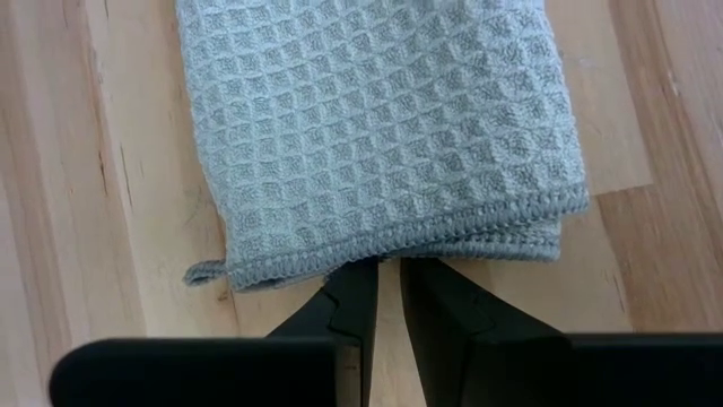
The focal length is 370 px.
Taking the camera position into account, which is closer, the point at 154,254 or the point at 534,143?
the point at 534,143

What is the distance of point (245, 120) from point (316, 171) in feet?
0.084

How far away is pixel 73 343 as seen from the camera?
0.518 ft

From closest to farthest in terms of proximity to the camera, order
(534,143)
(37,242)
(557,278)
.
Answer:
(534,143) < (557,278) < (37,242)

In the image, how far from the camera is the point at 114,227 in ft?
0.489

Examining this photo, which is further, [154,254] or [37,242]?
[37,242]

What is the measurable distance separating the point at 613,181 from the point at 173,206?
0.144m

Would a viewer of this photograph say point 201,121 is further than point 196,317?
No

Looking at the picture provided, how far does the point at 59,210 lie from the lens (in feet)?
0.521

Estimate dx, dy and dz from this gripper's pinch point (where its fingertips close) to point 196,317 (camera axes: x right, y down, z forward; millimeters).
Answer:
(-72, 24, 28)

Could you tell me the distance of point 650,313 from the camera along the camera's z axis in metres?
0.092

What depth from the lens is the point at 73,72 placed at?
15.4 cm

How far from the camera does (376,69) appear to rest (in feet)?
0.305

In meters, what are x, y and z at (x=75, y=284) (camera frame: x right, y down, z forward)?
(-0.123, 0.035, 0.157)

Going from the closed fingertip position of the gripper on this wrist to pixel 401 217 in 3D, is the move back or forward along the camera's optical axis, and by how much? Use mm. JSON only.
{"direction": "back", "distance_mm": 25}

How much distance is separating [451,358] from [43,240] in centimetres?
18.5

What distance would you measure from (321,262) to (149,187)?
93mm

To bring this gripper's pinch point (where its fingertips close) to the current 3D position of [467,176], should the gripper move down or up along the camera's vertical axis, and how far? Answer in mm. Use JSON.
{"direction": "up", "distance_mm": 24}

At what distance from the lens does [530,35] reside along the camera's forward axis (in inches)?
3.16

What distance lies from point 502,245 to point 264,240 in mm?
56

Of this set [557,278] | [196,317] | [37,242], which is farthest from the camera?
[37,242]

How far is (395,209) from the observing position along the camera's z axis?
8.5cm

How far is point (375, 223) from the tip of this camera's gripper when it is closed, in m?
0.028

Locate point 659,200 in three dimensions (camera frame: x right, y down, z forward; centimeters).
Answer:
(7.5, -0.1, 9.1)

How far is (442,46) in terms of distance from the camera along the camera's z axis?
0.085 metres

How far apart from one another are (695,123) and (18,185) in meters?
0.251

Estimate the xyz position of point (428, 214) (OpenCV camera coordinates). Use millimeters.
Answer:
(16, 2, 83)
